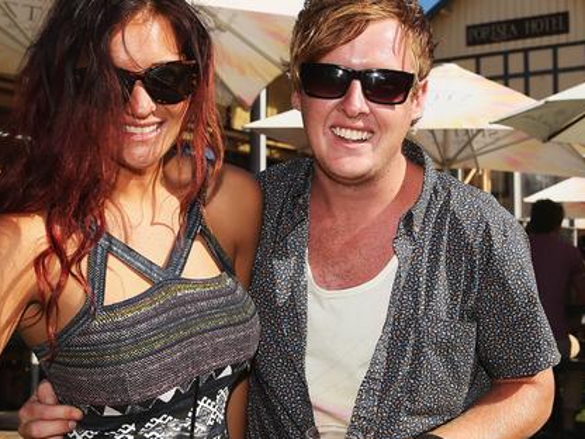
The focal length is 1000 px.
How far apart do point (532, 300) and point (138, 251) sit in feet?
2.53

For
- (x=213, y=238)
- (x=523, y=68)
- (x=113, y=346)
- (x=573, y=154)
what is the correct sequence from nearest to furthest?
(x=113, y=346)
(x=213, y=238)
(x=573, y=154)
(x=523, y=68)

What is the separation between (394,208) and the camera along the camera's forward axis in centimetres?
217

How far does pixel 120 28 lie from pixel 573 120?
815cm

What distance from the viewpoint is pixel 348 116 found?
2096 mm

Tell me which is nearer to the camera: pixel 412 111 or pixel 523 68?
pixel 412 111

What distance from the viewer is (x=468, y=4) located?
123 ft

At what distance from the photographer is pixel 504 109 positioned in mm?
9844

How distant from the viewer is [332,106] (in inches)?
83.4

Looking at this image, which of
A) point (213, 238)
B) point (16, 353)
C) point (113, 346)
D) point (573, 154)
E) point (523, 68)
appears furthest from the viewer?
point (523, 68)

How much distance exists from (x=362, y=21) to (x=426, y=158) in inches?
13.3

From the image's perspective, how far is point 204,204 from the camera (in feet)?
6.99

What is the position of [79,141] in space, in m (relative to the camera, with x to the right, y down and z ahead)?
(-0.40, -0.15, 1.87)

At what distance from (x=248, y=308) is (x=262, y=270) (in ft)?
0.46

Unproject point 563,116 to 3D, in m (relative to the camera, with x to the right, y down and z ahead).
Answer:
(2.48, -0.95, 9.16)

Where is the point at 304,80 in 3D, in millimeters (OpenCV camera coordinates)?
(26, -298, 2156)

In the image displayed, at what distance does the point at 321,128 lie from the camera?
215 centimetres

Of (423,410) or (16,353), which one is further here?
(16,353)

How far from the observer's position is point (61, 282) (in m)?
1.75

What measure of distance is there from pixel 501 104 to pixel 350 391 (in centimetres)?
833

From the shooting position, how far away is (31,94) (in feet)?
6.37

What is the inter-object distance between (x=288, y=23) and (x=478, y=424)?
5.15 metres

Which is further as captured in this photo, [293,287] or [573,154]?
[573,154]
